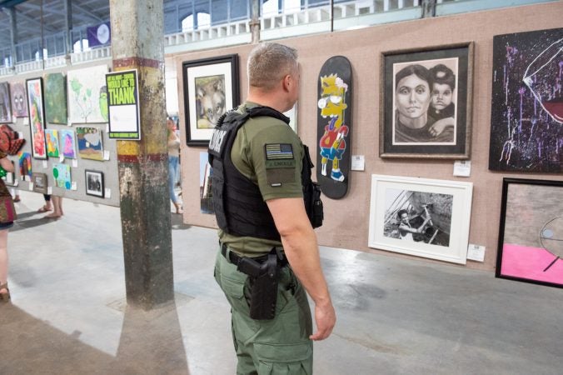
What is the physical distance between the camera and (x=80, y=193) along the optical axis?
459 cm

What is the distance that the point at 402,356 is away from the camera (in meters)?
2.47

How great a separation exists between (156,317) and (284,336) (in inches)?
77.0

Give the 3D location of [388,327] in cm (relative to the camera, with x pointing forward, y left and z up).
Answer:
(284, -78, -102)

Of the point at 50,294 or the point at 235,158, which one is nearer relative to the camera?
the point at 235,158

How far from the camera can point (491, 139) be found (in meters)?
2.09

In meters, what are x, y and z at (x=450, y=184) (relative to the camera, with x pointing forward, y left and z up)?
(2.23, -0.96, 0.02)

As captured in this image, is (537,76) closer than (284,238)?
No

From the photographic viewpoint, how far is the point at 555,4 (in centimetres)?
186

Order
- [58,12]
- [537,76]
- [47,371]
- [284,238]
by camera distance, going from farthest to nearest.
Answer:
[58,12], [47,371], [537,76], [284,238]

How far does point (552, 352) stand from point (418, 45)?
213 cm

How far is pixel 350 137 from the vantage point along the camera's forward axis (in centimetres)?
255

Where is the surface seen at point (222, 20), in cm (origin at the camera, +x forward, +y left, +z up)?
(1795, 271, 770)

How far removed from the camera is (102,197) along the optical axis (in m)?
4.35

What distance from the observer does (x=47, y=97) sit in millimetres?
4609

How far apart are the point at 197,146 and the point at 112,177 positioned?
151cm

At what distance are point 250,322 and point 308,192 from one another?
0.52 meters

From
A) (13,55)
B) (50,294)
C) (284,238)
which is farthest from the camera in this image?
(13,55)

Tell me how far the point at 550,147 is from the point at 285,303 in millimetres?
1587

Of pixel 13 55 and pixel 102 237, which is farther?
pixel 13 55

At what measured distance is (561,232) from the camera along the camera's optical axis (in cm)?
199

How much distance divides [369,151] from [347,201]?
0.36 m

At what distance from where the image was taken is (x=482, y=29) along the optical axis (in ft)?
6.76
